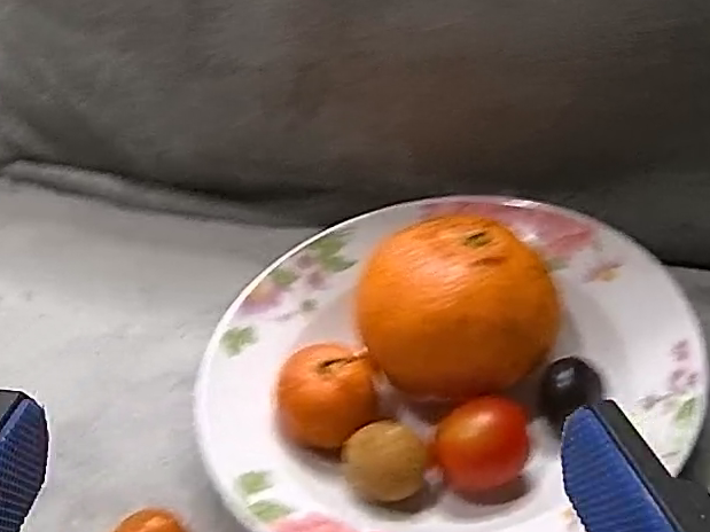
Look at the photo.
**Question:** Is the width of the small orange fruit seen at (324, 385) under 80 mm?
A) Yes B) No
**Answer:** A)

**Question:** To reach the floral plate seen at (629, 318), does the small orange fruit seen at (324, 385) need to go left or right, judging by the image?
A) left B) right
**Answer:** B)

